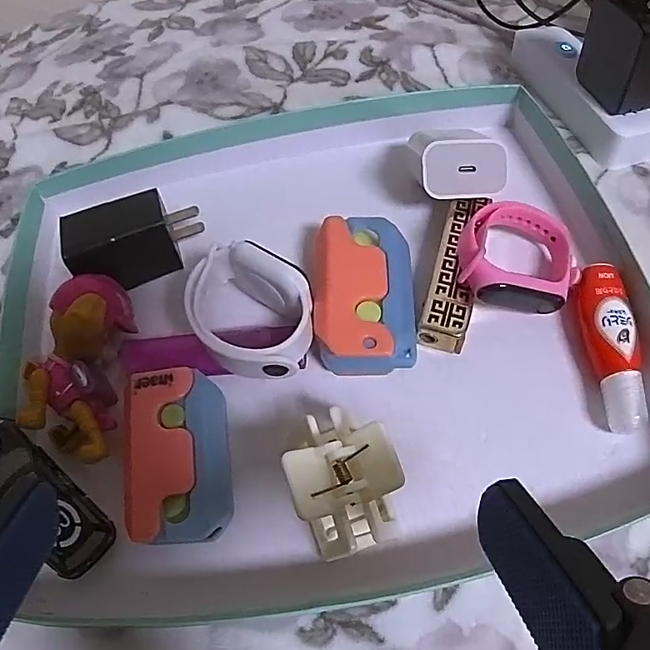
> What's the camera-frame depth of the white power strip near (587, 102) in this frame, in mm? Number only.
238
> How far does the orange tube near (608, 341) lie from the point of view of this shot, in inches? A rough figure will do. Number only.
7
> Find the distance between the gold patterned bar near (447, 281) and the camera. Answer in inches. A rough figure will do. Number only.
8
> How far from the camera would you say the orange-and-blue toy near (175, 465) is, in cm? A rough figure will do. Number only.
19
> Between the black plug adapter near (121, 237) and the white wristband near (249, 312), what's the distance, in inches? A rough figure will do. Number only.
3
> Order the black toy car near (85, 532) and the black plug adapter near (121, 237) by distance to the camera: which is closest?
black toy car
